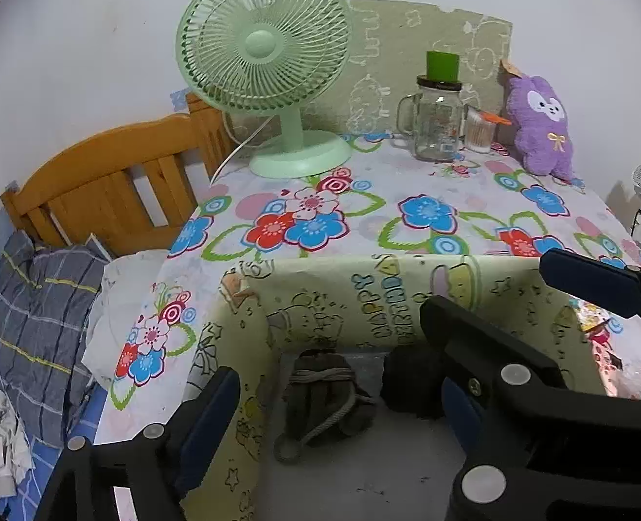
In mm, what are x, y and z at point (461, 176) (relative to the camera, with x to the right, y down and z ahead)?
(216, -136, 416)

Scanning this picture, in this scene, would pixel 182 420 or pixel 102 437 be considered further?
pixel 102 437

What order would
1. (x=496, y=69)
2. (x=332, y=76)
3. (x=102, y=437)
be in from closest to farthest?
(x=102, y=437)
(x=332, y=76)
(x=496, y=69)

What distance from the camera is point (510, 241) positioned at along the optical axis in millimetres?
302

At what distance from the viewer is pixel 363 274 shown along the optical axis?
159 millimetres

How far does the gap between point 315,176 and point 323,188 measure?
39mm

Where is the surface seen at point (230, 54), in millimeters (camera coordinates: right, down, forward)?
(-107, -242, 276)

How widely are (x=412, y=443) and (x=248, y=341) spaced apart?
0.403 ft

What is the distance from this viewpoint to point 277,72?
11.98 inches

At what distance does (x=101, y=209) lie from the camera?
2.173ft

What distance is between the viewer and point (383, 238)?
32.1 centimetres

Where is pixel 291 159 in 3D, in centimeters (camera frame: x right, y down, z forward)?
(-4.7, -15.7, 44.7)

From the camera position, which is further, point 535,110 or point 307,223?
point 535,110

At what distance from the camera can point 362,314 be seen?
176 mm

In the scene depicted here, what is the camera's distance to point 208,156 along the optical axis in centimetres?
56.8

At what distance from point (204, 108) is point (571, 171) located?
714 millimetres

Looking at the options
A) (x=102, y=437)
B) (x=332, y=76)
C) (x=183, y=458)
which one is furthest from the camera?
(x=332, y=76)

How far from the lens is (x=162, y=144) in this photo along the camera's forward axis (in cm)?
55.1

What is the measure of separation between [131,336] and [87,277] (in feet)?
1.801

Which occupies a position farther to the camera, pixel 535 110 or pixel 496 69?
pixel 496 69

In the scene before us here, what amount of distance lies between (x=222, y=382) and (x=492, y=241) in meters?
0.316

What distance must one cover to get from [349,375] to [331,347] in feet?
0.108

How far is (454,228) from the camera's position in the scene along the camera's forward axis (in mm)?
324
